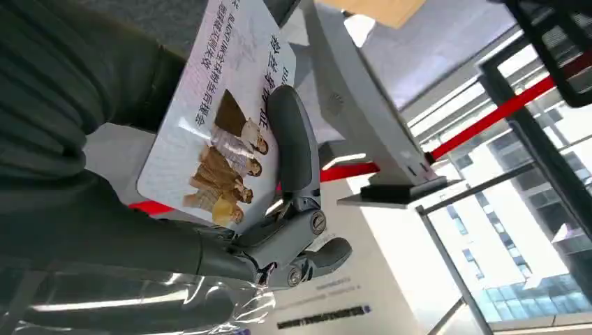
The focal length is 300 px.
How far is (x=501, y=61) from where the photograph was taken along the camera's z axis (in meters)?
2.883

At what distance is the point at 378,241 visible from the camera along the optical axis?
309.2cm

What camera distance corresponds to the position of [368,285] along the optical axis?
10.518ft

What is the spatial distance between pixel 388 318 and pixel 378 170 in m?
2.446

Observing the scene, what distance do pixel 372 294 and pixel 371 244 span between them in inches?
21.28

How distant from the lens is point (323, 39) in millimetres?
1333

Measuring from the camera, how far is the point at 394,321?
3014mm

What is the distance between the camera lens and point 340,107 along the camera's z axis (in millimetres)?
1312

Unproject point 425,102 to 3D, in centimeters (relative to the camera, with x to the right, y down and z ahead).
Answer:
(141.4, -74.2, 329.7)

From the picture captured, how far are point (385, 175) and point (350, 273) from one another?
2481 millimetres

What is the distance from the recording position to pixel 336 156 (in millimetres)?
3399

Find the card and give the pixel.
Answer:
(220,116)

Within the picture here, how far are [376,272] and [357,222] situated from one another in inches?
21.17

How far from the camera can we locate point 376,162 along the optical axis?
3.982 ft

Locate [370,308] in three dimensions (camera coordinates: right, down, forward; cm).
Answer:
(79.2, 148.4, 322.2)
